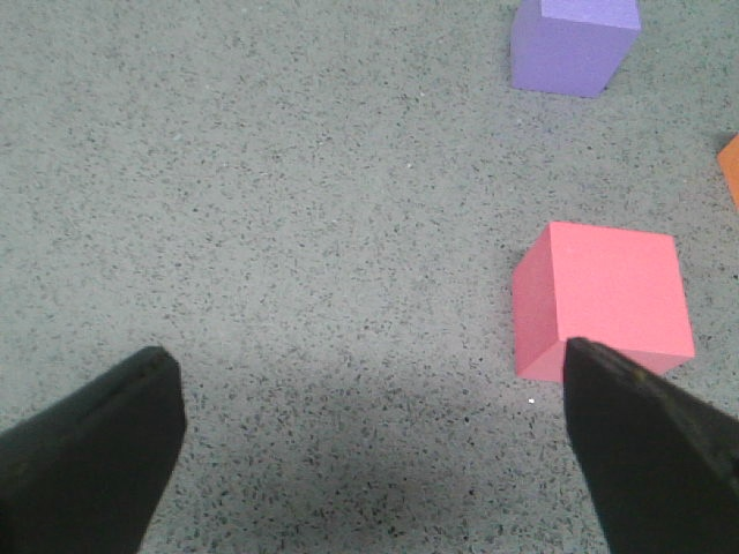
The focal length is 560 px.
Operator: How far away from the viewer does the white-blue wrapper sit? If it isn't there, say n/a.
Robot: n/a
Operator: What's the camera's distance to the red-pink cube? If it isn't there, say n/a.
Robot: About 25.2cm
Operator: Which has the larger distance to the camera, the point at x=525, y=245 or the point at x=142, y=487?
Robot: The point at x=525, y=245
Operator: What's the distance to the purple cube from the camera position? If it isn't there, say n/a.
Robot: About 35.5cm
